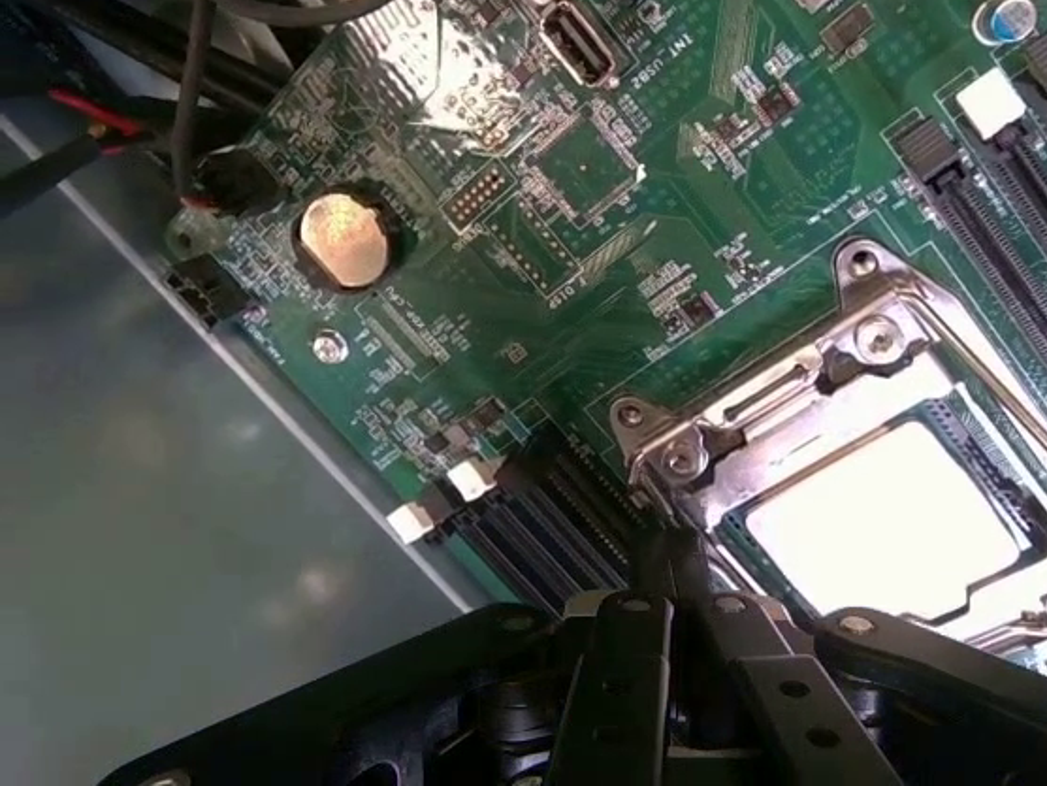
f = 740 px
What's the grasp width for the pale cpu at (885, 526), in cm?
Around 4.2 centimeters.
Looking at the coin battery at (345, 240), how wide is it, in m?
Around 0.021 meters.
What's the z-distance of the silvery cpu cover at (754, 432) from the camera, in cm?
Around 14.7 centimeters.
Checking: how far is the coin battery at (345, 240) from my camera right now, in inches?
Around 6.0 inches.
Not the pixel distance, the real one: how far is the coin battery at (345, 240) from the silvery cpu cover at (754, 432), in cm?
Around 9.1 centimeters.
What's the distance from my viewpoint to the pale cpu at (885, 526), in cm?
Around 14.6 centimeters.
